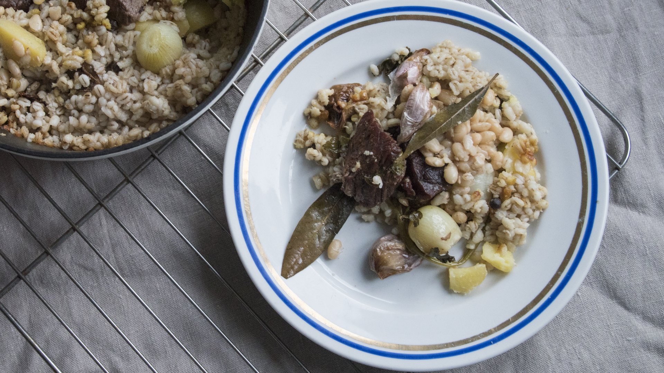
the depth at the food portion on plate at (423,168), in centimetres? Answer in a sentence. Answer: The camera sees the food portion on plate at (423,168) at a depth of 36.0 centimetres.
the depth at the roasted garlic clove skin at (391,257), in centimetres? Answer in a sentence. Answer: The camera sees the roasted garlic clove skin at (391,257) at a depth of 36.4 centimetres.
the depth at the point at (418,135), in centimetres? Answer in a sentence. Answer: The camera sees the point at (418,135) at a depth of 35.4 centimetres.
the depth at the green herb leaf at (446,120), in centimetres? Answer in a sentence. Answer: The camera sees the green herb leaf at (446,120) at a depth of 35.0 centimetres.
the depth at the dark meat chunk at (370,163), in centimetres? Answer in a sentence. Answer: The camera sees the dark meat chunk at (370,163) at a depth of 35.5 centimetres.
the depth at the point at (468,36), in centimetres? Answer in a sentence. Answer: The camera sees the point at (468,36) at a depth of 37.4 centimetres.
